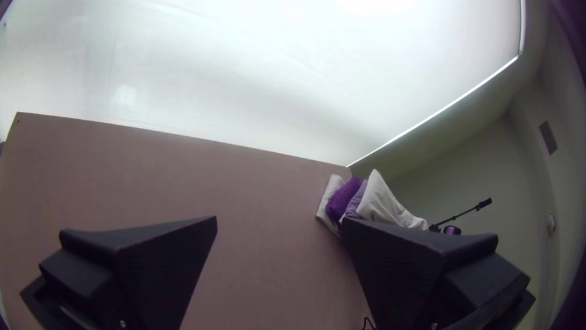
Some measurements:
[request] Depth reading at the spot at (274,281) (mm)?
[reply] Roughly 448 mm from the viewpoint.
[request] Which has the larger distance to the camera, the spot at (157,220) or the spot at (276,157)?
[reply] The spot at (276,157) lies farther out.
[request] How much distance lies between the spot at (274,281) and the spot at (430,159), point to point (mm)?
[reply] That's roughly 1770 mm.
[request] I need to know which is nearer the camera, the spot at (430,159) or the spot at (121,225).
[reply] Pretty sure it's the spot at (121,225).
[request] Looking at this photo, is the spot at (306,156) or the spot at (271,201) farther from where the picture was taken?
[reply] It's the spot at (306,156).
